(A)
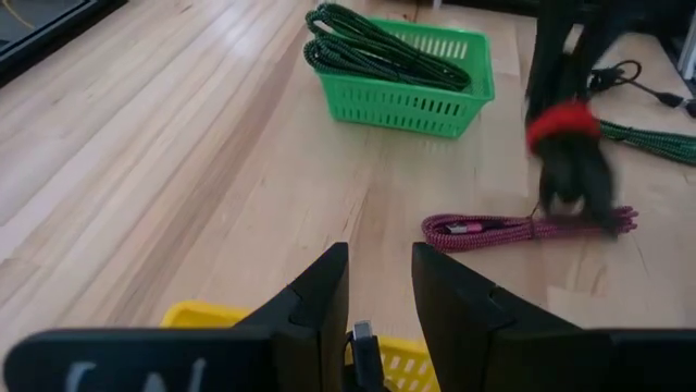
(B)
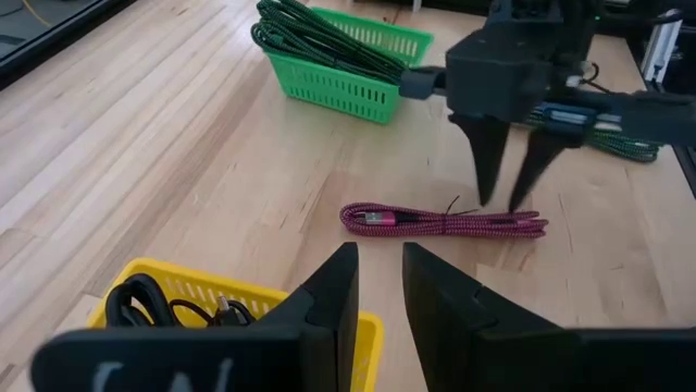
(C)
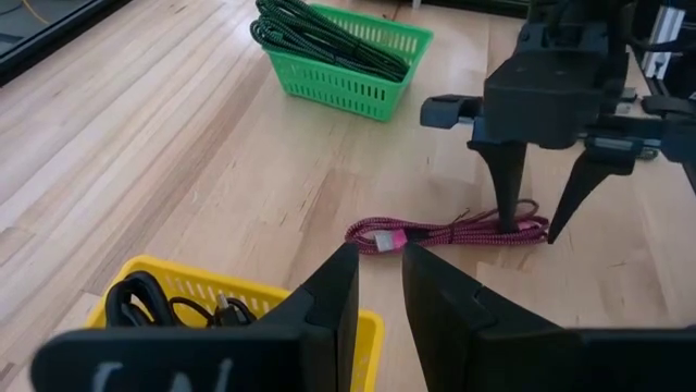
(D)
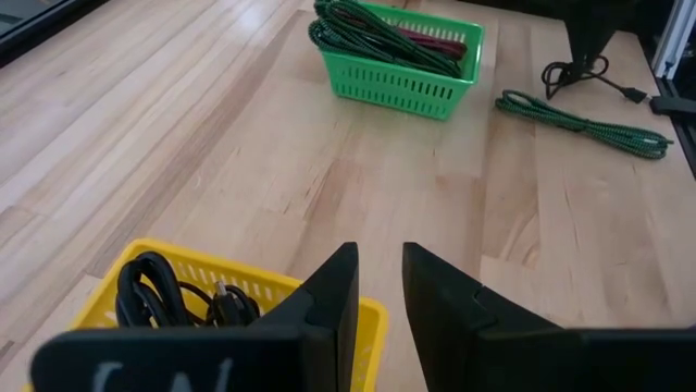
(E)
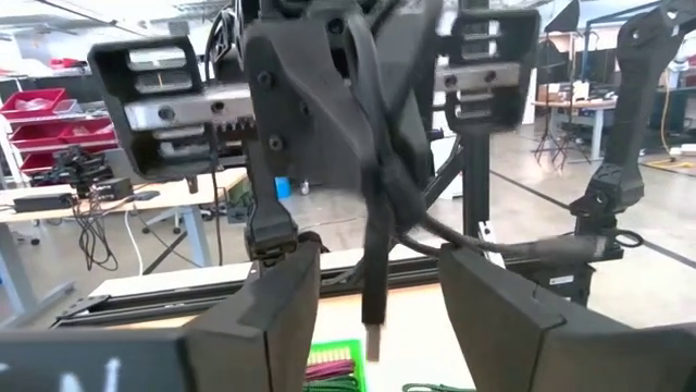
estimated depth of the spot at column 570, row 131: 4412 mm
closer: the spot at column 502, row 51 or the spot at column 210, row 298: The spot at column 502, row 51
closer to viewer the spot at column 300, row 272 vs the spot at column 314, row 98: The spot at column 300, row 272
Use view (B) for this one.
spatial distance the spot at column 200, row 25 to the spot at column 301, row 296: 537 mm
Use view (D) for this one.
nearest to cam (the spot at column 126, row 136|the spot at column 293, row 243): The spot at column 293, row 243
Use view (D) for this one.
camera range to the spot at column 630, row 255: 281 mm
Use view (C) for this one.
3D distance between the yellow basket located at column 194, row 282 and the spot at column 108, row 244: 124 mm
